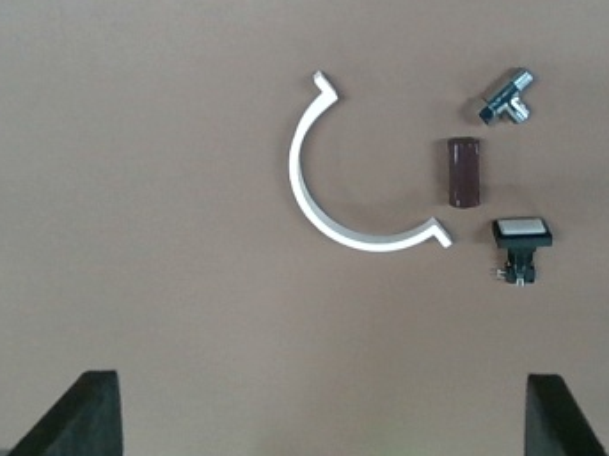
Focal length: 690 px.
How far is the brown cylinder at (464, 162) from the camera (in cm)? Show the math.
Actual span ≈ 6.4 cm
Edge pixels: (464, 137), (464, 206)
Span in pixels = 206 − 137 = 69 px
Depth = focal length × actual span / span in pixels = 690 × 6.4 / 69 = 64.0 cm
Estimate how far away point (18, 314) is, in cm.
68.4
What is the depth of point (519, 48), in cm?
62.0
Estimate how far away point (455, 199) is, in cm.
63.0
